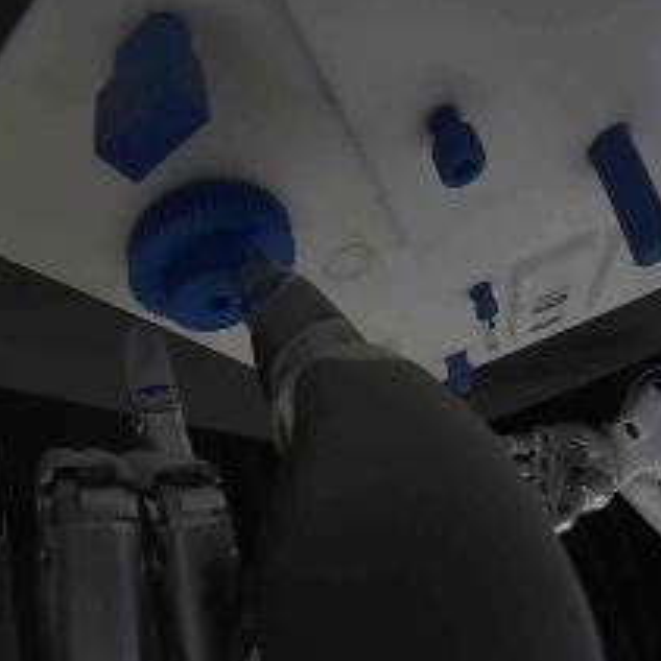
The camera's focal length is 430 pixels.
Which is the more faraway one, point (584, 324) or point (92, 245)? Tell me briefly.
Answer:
Point (584, 324) is deeper.
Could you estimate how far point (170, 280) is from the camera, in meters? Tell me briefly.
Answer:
Maybe 0.129 m.
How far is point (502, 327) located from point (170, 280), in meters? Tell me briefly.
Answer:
approx 0.259 m
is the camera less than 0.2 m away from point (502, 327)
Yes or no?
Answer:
No
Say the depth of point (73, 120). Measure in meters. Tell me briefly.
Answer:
Somewhere near 0.091 m.
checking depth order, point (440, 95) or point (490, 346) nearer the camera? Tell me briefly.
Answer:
Point (440, 95) sits closer.
